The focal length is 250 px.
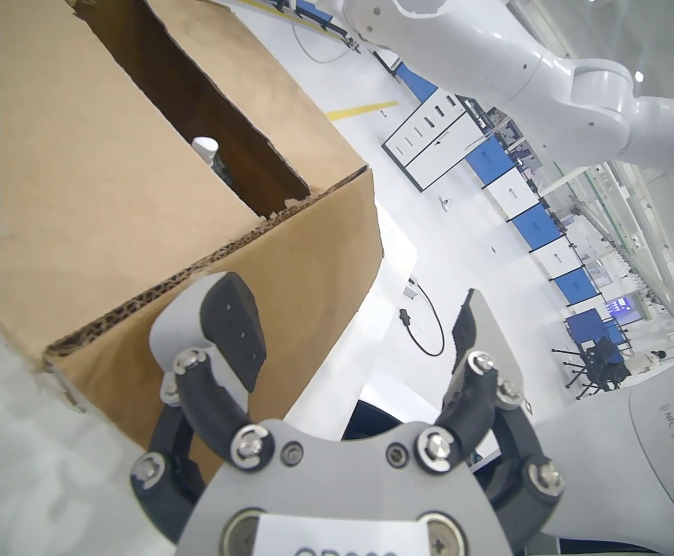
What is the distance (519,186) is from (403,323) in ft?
14.33

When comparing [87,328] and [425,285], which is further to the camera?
[425,285]

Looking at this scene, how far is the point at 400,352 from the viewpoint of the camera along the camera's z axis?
62.55 inches

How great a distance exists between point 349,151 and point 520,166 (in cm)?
543.5

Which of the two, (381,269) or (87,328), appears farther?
(381,269)

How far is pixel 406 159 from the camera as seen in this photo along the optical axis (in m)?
2.88

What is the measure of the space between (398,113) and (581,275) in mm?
4805

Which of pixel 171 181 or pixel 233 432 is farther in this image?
pixel 171 181

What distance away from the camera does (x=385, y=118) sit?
11.188 feet

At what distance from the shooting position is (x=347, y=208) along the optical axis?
0.791 feet

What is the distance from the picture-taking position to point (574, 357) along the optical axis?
403.9 cm

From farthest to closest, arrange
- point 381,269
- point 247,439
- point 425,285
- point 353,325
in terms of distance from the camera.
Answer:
point 425,285, point 381,269, point 353,325, point 247,439

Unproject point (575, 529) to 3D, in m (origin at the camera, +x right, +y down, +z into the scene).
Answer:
(0.266, 0.288, 0.242)

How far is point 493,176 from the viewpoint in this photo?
14.925 feet

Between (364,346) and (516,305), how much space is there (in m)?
3.87

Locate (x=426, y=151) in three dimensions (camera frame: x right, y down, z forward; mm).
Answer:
(923, -1392, 2724)

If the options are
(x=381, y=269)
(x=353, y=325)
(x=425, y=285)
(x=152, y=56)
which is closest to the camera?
(x=152, y=56)

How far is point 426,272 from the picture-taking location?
89.04 inches

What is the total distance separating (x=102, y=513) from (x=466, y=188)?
4951 mm

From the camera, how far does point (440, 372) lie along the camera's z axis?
1.75 meters

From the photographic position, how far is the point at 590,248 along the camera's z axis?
4799 millimetres

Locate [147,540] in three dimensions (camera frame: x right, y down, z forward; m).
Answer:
(-0.140, 0.189, 0.160)

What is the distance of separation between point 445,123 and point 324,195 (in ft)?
9.57
